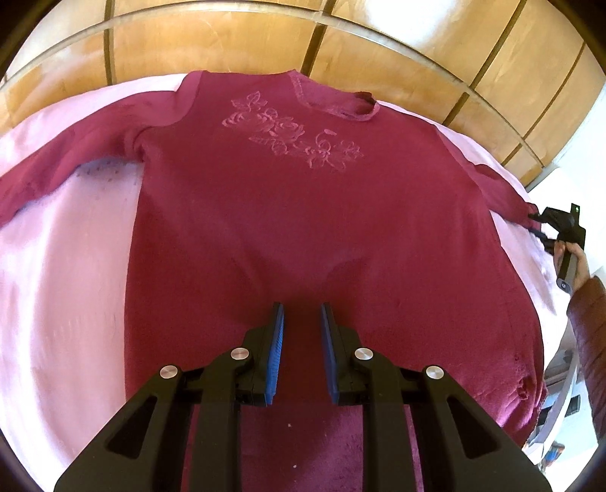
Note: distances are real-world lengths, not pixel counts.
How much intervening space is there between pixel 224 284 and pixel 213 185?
7.2 cm

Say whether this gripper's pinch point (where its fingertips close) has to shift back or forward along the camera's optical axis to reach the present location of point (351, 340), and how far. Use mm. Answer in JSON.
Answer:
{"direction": "back", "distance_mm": 41}

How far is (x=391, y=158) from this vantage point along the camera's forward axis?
8.64 inches

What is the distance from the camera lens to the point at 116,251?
0.376ft

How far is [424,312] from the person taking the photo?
142 millimetres

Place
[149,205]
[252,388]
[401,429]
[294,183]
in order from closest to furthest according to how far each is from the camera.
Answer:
[401,429]
[252,388]
[149,205]
[294,183]

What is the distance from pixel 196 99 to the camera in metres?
0.185

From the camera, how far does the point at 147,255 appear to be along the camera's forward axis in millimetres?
115

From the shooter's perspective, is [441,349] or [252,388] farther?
[441,349]

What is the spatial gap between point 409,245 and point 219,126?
0.191 meters

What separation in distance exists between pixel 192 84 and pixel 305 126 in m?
0.144

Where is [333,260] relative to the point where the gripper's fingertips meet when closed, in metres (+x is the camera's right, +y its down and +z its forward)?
(0.019, -0.030, 0.013)

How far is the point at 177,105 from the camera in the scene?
18.1 cm

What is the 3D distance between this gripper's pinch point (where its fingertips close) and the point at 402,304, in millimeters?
66

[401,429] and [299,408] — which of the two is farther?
[299,408]

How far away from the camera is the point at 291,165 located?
17.5cm

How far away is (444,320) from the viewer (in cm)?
14.3

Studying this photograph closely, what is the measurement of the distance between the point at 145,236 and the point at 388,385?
146 mm

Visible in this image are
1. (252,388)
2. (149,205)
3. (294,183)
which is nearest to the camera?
(252,388)

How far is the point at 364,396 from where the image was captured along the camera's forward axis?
0.065 meters

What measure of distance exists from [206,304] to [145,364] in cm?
5.0

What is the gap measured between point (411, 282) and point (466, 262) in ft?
0.258

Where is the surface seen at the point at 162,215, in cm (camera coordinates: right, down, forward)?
(-8.9, -2.3, 12.7)

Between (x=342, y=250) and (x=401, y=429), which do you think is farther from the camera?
(x=342, y=250)

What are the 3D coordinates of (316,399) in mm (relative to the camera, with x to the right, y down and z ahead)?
(7, 77, 105)

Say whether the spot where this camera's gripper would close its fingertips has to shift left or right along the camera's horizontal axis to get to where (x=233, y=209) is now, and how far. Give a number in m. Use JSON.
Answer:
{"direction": "left", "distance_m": 0.044}

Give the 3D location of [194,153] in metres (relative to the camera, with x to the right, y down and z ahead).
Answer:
(-0.085, -0.078, 0.156)
